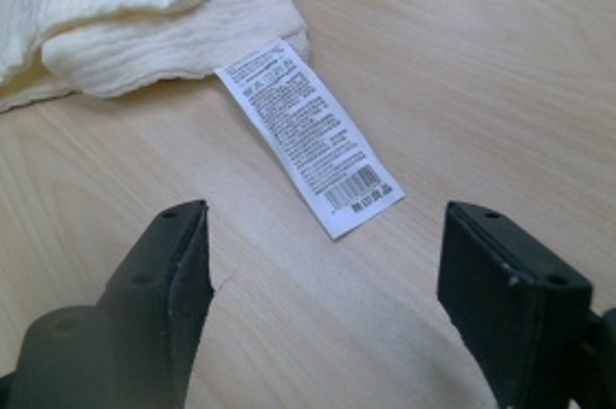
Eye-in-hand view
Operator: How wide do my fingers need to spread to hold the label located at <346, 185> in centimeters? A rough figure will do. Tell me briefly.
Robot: 3 centimetres
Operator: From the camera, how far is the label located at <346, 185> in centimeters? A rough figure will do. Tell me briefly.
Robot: I'd estimate 16 centimetres.
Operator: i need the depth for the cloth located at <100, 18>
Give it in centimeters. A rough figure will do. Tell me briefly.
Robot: Its depth is about 20 centimetres.
